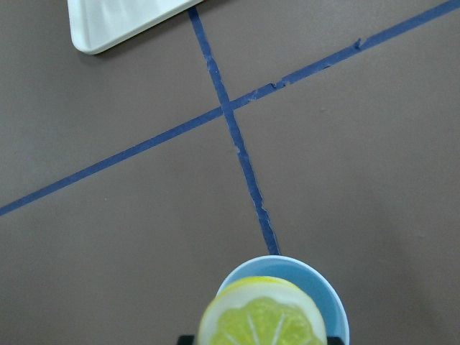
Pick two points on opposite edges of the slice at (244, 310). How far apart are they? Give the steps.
Real size ≈ 4.7 cm
Endpoints: (205, 310), (318, 310)
Size in the image = 318 - 205 = 113 px
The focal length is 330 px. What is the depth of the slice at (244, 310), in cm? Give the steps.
Distance = focal length · real size / size in the image = 330 · 4.7 / 113 = 13.7 cm
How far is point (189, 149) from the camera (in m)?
0.325
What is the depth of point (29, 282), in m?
0.353
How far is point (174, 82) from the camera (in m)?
0.349
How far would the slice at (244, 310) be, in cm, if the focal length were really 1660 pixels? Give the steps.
Distance = focal length · real size / size in the image = 1660 · 4.7 / 113 = 69.0 cm
